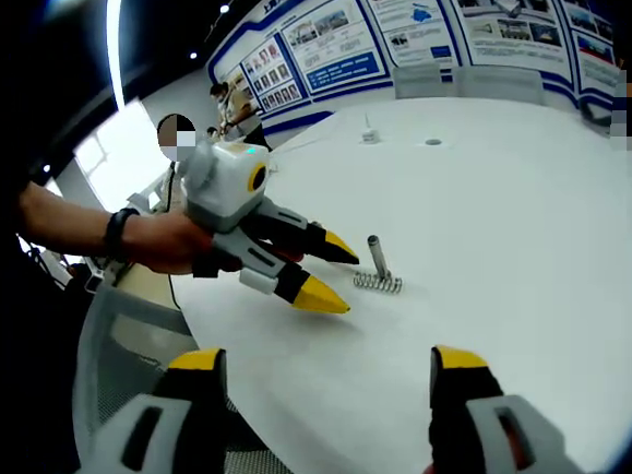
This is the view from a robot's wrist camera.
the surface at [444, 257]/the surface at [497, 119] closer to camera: the surface at [444, 257]
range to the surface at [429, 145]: 44.3 cm
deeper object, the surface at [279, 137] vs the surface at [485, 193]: the surface at [279, 137]
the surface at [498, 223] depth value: 22.4 cm
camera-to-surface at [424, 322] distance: 18.6 cm
